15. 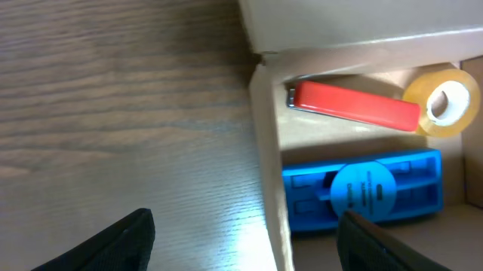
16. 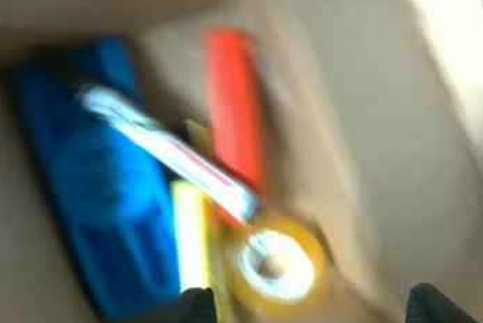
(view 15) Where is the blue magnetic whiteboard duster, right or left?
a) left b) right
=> b) right
